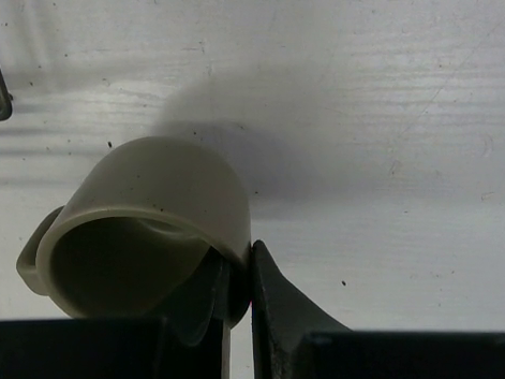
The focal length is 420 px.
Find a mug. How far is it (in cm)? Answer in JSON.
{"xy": [162, 201], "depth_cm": 11.4}
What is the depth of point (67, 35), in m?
0.165
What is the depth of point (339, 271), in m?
0.201
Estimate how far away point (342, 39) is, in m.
0.151
